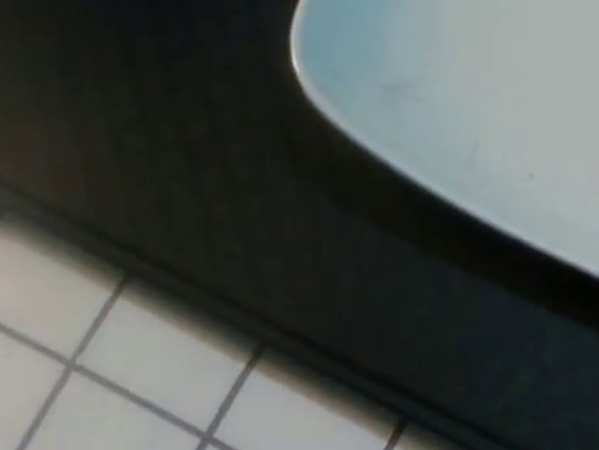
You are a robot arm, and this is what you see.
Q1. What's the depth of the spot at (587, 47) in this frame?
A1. 39.7 cm

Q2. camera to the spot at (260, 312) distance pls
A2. 37.5 cm

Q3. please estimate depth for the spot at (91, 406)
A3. 37.5 cm

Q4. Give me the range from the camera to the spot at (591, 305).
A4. 36.5 cm

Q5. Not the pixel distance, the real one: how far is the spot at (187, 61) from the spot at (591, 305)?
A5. 15.1 cm

